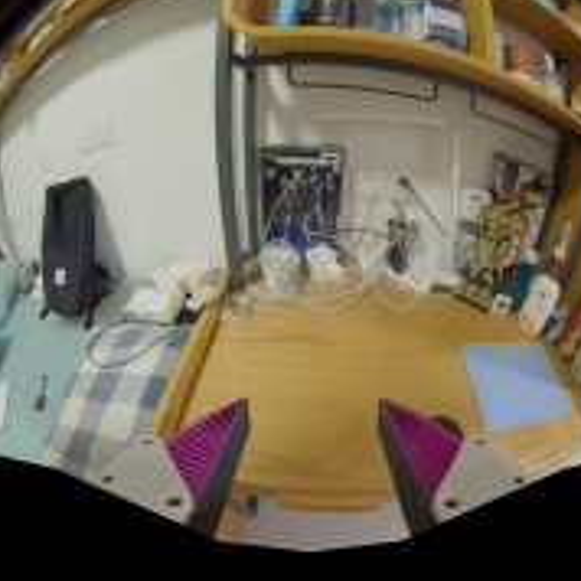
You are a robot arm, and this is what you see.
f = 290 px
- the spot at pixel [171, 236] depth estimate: 0.866 m
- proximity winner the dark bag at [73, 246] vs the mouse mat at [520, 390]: the mouse mat
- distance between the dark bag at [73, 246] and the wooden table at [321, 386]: 0.903 m
